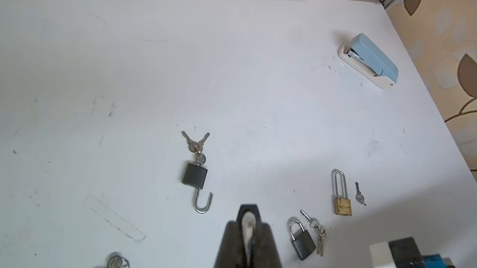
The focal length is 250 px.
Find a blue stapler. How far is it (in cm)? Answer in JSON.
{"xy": [364, 57], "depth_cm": 58.5}
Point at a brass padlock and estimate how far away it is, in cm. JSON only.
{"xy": [342, 203], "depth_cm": 44.1}
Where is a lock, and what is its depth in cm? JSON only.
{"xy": [303, 243], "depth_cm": 38.8}
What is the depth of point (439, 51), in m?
0.726
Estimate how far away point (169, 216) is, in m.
0.347
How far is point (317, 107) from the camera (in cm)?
52.7
